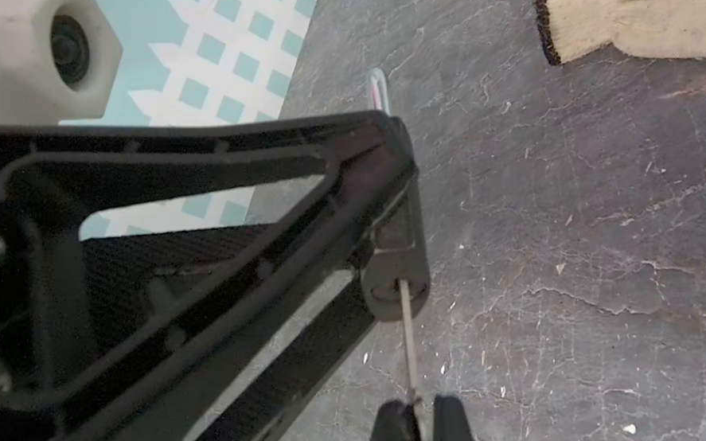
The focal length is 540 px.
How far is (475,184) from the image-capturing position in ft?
1.132

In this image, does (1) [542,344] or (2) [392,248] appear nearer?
(2) [392,248]

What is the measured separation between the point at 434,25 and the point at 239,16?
37.5 cm

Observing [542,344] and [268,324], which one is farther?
[542,344]

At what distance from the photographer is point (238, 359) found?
9.4cm

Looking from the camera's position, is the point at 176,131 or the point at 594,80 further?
the point at 594,80

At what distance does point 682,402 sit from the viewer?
0.213m

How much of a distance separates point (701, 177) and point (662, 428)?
0.102m

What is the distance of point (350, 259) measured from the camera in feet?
0.365

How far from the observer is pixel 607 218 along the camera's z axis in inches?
10.18

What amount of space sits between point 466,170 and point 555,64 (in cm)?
9.0

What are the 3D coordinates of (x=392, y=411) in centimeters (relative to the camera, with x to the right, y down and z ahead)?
(0.7, 2.9, 9.5)

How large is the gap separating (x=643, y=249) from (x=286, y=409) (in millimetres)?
199

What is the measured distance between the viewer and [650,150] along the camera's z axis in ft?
0.807

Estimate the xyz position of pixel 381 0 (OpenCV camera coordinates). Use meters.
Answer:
(0.031, -0.215, 0.531)

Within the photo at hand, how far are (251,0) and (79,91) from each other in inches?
24.66

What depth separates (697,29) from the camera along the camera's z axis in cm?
23.2

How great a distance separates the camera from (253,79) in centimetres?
73.7

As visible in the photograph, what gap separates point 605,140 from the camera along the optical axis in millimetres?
269

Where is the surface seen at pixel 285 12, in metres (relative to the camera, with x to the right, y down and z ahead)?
(-0.094, -0.281, 0.752)

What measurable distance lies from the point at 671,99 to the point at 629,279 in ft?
0.284
